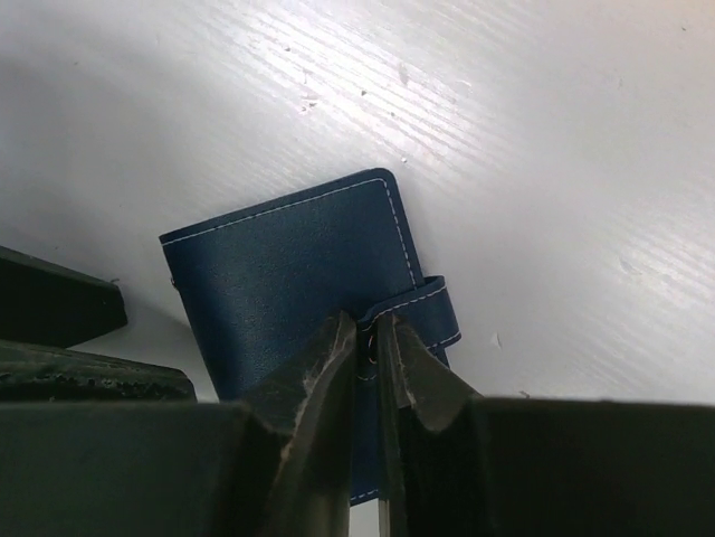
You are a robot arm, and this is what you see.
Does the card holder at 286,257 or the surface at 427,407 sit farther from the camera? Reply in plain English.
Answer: Between the card holder at 286,257 and the surface at 427,407, the greater distance from the camera belongs to the card holder at 286,257.
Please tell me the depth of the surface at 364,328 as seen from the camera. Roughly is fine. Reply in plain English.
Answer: The camera sees the surface at 364,328 at a depth of 153 mm.
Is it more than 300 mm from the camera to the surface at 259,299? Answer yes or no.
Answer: No.
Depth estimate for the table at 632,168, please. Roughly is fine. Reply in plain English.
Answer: The camera is separated from the table at 632,168 by 158 mm.
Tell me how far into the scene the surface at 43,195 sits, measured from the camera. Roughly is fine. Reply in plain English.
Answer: The camera's distance to the surface at 43,195 comes out to 172 mm.
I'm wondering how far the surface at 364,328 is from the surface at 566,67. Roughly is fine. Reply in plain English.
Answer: The Euclidean distance from the surface at 566,67 to the surface at 364,328 measures 107 mm.
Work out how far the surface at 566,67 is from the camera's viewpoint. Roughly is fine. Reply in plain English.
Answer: The photo places the surface at 566,67 at a depth of 154 mm.
